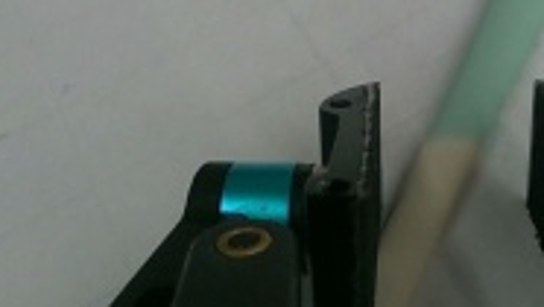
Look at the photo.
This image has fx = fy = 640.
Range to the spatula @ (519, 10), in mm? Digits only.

118

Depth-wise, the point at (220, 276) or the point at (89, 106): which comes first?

point at (220, 276)

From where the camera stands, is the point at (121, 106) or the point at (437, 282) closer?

point at (437, 282)

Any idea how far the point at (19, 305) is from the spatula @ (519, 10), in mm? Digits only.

104

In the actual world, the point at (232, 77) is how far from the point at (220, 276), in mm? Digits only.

70

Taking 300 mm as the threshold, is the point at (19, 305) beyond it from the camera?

No

